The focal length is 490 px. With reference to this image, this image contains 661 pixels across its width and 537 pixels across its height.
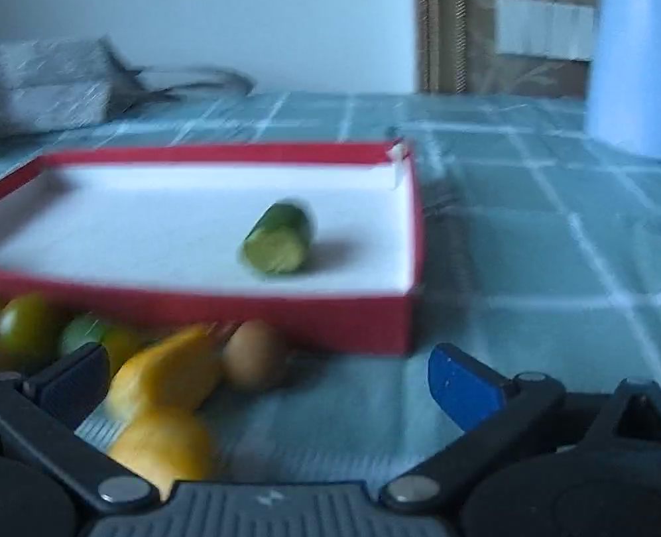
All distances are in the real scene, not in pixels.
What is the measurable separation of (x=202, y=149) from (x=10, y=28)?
782 millimetres

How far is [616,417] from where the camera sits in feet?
0.239

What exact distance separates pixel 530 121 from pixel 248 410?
49.2 centimetres

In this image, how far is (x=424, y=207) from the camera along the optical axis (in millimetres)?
345

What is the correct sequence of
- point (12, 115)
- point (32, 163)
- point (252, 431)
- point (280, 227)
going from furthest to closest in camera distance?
point (12, 115)
point (32, 163)
point (280, 227)
point (252, 431)

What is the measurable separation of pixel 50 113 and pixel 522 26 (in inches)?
27.75

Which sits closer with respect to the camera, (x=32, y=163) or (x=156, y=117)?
(x=32, y=163)

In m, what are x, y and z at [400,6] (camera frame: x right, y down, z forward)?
(0.123, -0.418, 0.718)

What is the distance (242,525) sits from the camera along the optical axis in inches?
2.06

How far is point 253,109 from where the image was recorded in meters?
0.607

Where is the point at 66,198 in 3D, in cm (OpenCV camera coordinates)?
(-22.0, -5.6, 36.9)

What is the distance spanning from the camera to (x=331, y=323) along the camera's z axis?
20.6cm

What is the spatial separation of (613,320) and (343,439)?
0.514 ft

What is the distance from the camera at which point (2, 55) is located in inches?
20.52

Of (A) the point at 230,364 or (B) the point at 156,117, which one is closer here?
(A) the point at 230,364

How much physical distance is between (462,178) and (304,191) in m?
0.132

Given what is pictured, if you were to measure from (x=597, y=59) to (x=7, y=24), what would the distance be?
1.048 metres

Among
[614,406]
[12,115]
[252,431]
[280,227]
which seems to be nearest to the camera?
[614,406]

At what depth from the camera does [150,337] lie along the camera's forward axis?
0.699 ft

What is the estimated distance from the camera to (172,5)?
742 millimetres

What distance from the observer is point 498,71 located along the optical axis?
0.708m

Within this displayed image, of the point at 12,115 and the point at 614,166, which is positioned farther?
the point at 12,115

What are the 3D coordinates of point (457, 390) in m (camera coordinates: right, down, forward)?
(0.032, 0.031, 0.119)
